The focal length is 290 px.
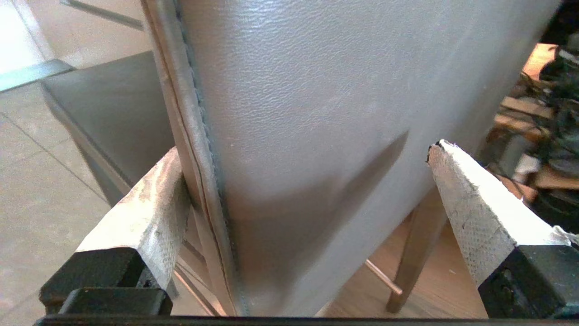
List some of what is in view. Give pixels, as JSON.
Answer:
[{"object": "backrest", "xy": [289, 91]}]

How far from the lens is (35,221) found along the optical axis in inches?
36.46

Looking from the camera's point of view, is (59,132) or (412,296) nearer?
(412,296)

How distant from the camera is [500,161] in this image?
0.787 metres

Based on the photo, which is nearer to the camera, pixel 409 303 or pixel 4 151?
pixel 409 303

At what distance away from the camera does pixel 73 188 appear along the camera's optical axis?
1.036m

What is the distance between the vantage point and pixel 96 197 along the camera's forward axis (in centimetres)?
100.4

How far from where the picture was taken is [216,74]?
70 millimetres

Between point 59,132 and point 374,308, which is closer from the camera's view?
point 374,308

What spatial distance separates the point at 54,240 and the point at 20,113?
0.899m

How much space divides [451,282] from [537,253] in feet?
2.786

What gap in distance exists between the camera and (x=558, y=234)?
0.087m

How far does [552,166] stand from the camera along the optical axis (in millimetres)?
705

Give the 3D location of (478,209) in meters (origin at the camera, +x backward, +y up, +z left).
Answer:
(-0.102, -0.015, -0.065)

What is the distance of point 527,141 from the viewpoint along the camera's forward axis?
0.790 meters

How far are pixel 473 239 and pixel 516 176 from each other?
829 millimetres

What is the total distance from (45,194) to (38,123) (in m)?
0.529

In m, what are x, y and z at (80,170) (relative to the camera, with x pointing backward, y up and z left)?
(-1.104, -0.017, 0.803)
